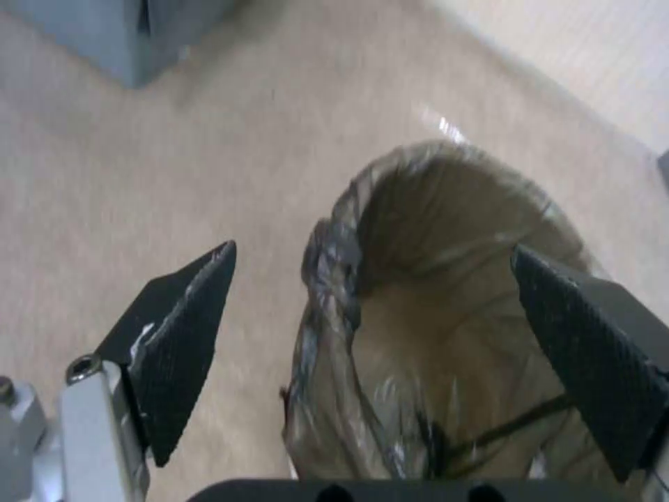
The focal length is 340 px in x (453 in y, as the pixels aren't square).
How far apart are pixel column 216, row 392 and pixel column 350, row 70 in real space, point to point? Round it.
0.50 meters
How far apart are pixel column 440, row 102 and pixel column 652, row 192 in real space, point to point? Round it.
0.61 meters
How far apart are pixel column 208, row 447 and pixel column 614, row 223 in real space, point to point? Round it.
0.86 meters
